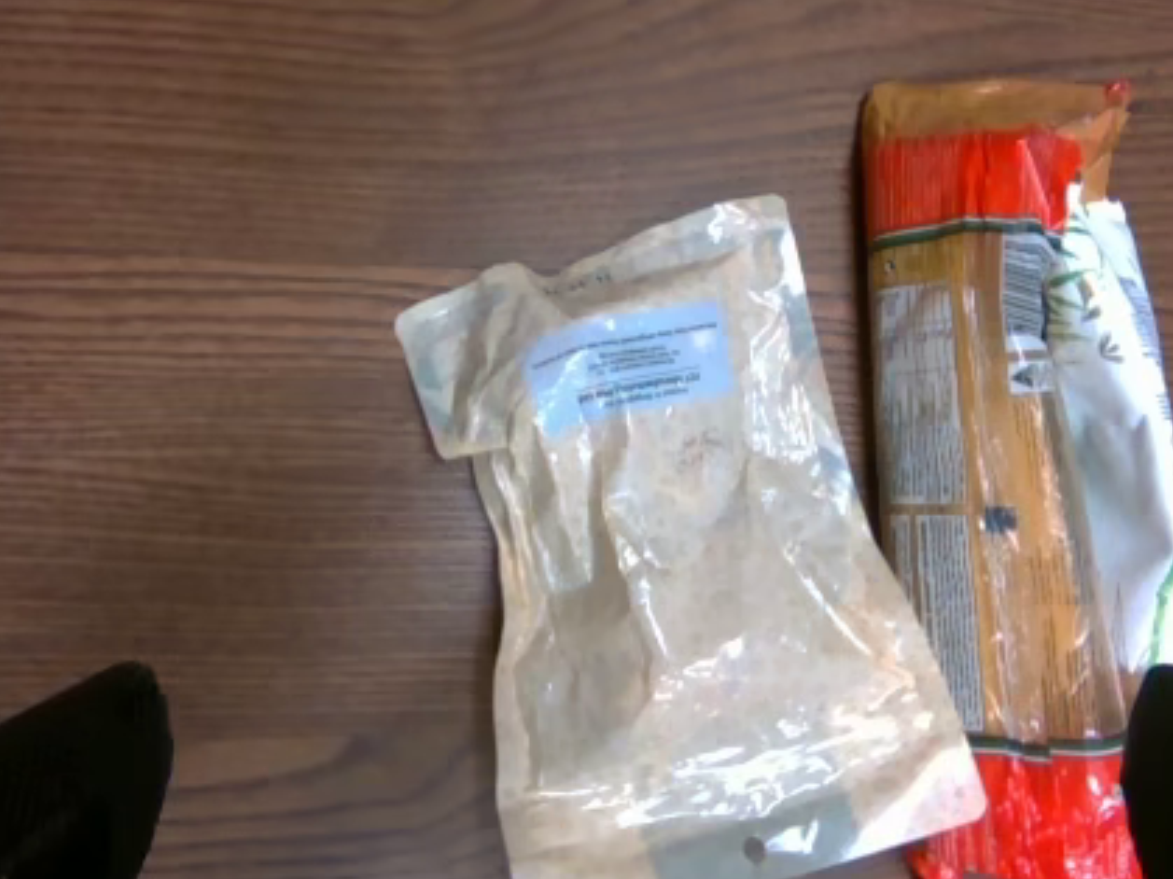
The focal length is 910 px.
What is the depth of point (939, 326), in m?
0.32
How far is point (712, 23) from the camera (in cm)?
36.5
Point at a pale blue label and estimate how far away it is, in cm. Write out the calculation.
Pixel: (622, 362)
Edge pixels: (616, 315), (638, 407)
Size in the image = √((638 − 616)² + (407 − 315)²) = 95 px
Physical size ≈ 3.2 cm
Distance = focal length × physical size ÷ size in the image = 910 × 3.2 ÷ 95 = 30.7 cm
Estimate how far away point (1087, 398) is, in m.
0.33
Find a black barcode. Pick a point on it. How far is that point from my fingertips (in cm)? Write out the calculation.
Where the fingertips would meet: at (622, 716), depth ≈ 9.5 cm
Black barcode: at (1028, 253), depth ≈ 31.0 cm
Forward = object depth − fingertip depth = 31.0 − 9.5 = 21.5 cm
Right of the fingertips ≈ 13.7 cm
Down from the fingertips ≈ -8.2 cm
Total distance = √(forward² + right² + down²) = √(21.5² + 13.7² + (-8.2)²) = 26.8 cm
